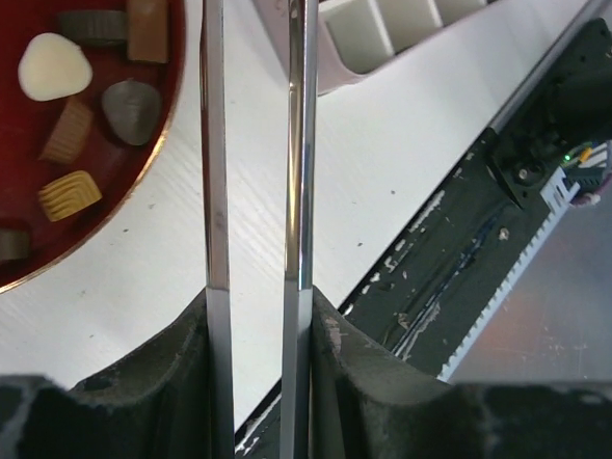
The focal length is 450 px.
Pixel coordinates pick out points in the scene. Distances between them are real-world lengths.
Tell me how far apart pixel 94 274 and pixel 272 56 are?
0.181m

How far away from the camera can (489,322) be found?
42.2 centimetres

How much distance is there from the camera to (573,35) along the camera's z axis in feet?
1.476

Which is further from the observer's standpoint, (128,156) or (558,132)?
(558,132)

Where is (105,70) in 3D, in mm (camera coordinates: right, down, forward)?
(-112, -89, 242)

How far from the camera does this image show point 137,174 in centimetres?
23.8

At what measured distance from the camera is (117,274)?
0.260 meters

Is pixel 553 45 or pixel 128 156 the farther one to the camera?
pixel 553 45

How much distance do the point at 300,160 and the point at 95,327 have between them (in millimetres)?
208

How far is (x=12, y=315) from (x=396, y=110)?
0.970 feet

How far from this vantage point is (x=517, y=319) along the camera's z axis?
44.0 centimetres

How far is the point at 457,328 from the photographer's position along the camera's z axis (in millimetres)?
401

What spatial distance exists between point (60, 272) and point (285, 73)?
7.48 inches

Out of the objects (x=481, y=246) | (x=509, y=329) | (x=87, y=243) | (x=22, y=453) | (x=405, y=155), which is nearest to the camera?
(x=22, y=453)

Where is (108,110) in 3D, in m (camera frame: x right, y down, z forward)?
(-0.105, -0.063, 0.232)

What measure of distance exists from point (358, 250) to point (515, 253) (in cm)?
17.5

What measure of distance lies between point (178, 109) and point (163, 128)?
0.034 m

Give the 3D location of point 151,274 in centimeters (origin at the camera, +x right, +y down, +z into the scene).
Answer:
(-9.6, 2.8, 27.0)

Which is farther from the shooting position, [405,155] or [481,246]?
[481,246]

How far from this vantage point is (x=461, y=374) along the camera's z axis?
40.9 centimetres

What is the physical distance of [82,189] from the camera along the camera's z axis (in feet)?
0.728

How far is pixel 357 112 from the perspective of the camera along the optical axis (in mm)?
337

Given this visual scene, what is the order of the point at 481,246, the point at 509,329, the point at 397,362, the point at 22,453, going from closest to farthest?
the point at 22,453
the point at 397,362
the point at 481,246
the point at 509,329
